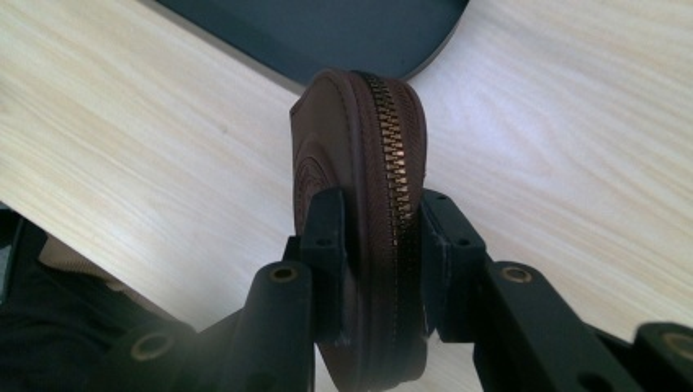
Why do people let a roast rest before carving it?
Resting helps the meat hold on to its juices when it's sliced.

How far apart are the brown zippered pouch at column 371, row 155 and point column 476, row 226 in real space, point to point? In centimetres, please. Leave out the unit.
16.6

Tell me whether point column 396, row 106 is closer to the camera than point column 437, row 167.
yes

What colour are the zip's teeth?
Brassy gold

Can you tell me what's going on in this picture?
A black gripper is holding a brown zippered case above a light wood-grain surface, with part of a dark tray nearby.

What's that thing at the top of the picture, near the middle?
It looks like part of a dark tray with a rounded corner.

Which of point column 589, row 276 or the brown zippered pouch at column 371, row 155 is the shorter distance from the camera?
brown zippered pouch at column 371, row 155

